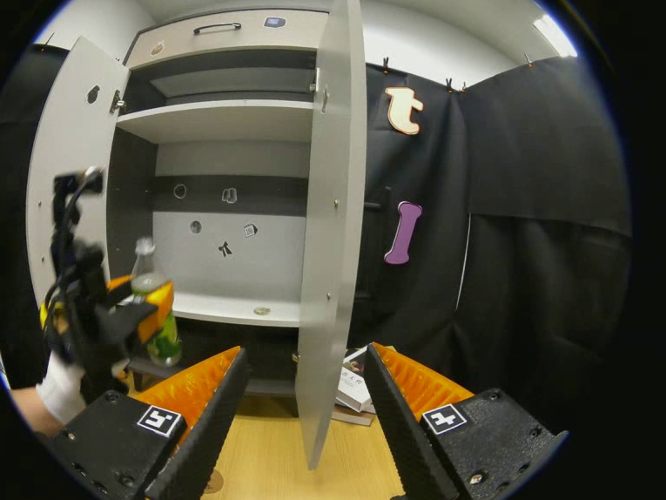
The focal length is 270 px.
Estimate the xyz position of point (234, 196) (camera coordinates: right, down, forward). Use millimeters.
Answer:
(-251, -161, 639)

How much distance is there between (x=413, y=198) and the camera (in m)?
1.026

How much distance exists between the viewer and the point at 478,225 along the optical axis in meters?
1.020

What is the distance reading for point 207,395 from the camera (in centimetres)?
8.7

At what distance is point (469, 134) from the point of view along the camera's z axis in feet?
3.215

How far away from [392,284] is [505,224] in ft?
1.896

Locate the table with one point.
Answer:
[272, 465]

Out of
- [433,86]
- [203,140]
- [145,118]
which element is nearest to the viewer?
[145,118]

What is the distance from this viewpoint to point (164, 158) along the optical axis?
0.569 meters

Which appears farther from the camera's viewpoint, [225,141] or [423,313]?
[423,313]

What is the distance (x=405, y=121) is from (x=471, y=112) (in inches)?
15.38

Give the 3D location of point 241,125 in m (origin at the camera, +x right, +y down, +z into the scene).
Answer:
(-0.191, -0.317, 0.496)

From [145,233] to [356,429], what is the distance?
0.796 metres

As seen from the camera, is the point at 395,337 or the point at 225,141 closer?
the point at 225,141

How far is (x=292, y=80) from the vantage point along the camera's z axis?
0.536 meters

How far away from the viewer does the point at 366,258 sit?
103.3cm

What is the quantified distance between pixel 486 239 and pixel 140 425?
1.188 meters

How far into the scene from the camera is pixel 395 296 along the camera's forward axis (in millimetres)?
1100
